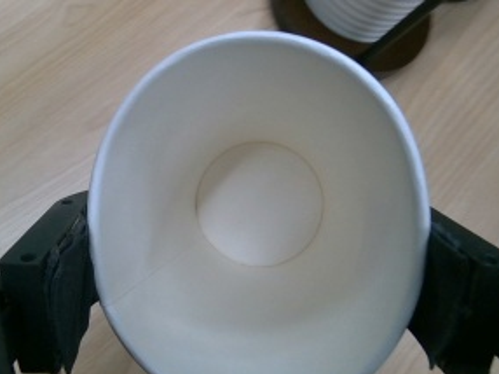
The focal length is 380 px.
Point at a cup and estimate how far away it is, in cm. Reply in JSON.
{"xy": [260, 219], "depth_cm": 14.1}
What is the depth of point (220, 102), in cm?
9.9
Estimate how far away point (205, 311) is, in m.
0.101
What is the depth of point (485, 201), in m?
0.235
